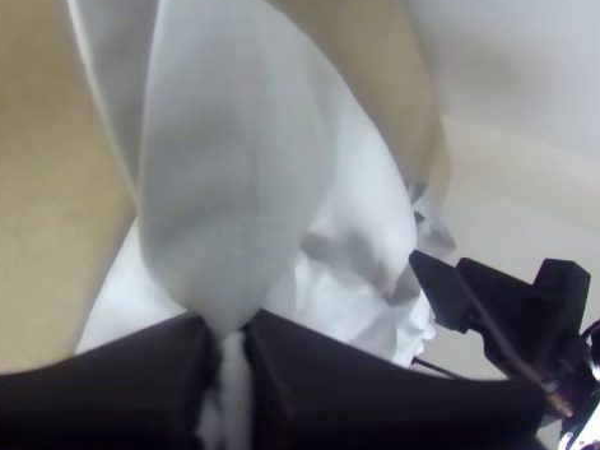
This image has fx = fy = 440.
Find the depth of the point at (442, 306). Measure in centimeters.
34.4
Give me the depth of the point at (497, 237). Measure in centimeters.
179.4
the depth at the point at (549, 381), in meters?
0.291
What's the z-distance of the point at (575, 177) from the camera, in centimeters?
112.6
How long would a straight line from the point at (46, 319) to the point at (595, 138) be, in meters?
1.063
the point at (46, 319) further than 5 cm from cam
Yes
